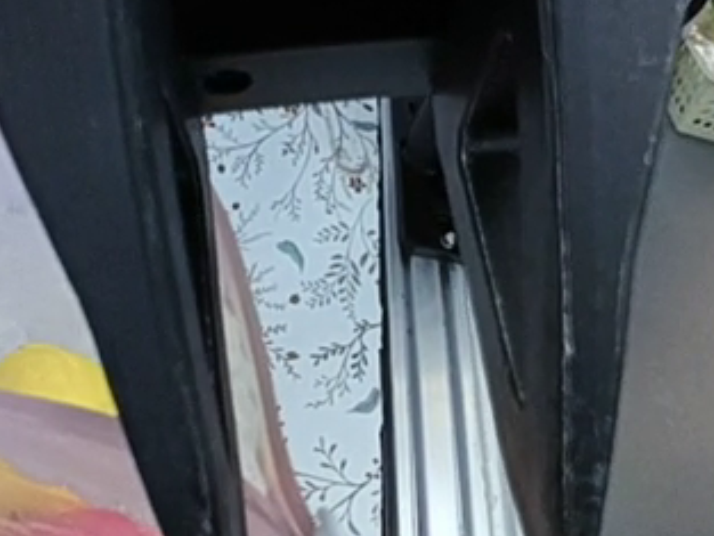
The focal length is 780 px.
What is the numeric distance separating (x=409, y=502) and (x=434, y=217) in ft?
0.755

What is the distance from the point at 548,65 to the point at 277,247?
0.472 metres

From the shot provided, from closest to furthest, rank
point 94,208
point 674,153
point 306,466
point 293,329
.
point 94,208
point 306,466
point 293,329
point 674,153

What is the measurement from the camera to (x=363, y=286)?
1.764ft

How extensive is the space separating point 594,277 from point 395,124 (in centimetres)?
58.8

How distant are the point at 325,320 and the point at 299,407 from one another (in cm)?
6.7

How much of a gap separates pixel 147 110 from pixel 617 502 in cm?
49.6

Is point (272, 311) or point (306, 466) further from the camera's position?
point (272, 311)

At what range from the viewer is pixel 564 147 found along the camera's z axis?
71 mm

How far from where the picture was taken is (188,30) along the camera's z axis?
10.8 centimetres

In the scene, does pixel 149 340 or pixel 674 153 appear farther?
pixel 674 153

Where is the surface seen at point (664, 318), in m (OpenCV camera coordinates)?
(0.254, 0.041, 0.608)

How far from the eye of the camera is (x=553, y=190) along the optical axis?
7.2 cm

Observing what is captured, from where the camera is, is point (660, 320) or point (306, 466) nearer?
point (306, 466)

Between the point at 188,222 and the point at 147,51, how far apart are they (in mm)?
17

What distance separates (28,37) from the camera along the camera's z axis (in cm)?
6.4

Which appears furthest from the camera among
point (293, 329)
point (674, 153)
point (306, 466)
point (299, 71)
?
point (674, 153)

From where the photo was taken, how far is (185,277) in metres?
0.072

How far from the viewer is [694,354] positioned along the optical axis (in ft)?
1.955

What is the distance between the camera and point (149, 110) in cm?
6.8

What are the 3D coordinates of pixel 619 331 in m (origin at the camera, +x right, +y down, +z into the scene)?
(0.026, 0.006, 0.074)

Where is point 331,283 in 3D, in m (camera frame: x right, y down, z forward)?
(-0.017, 0.011, 0.532)

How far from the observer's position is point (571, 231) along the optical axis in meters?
0.072
